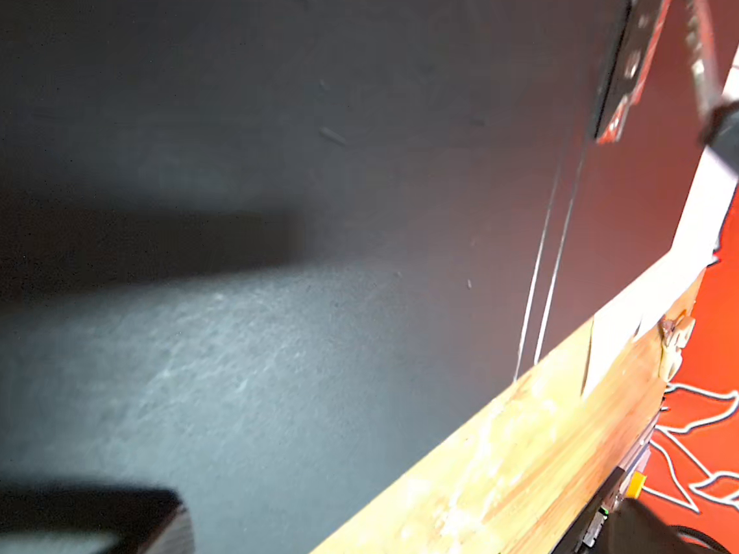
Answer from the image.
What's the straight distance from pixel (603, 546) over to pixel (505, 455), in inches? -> Roughly 12.9 in in a straight line.
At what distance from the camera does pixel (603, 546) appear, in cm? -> Roughly 44.8 cm.
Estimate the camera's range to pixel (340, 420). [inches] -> Looks like 5.0 in.
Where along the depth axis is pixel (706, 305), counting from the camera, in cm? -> Somewhere near 62.8 cm.
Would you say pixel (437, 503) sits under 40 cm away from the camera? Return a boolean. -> true
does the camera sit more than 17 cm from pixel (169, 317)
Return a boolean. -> false
